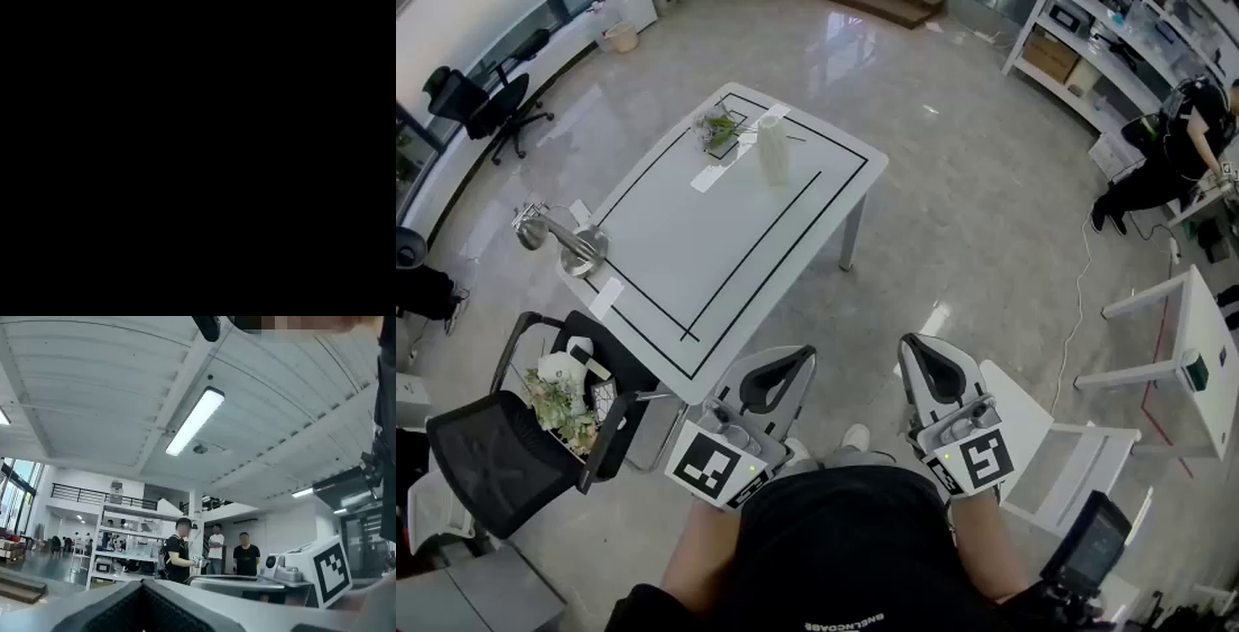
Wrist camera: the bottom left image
Query: Which is further into the scene, the spot at pixel (269, 547) or the spot at pixel (18, 433)?
Result: spot at pixel (269, 547)
Query: Estimate the distance that separates the spot at pixel (223, 395) and the spot at pixel (18, 433). Give it in m. Leave out the unit.
Result: 3.37
Query: How far away does the spot at pixel (223, 395) sit from the point where this was shot (m)? Leave out the unit.
Result: 1.53
Query: What's the camera depth reading for the spot at pixel (79, 376) (m)? Leave out the unit.
Result: 1.41
Query: please estimate depth for the spot at pixel (104, 487)
Give it in m. Leave out the unit.
Result: 4.68
Query: Work out which of the spot at pixel (20, 501) and the spot at pixel (78, 458) is closer to the camera.
Result: spot at pixel (78, 458)
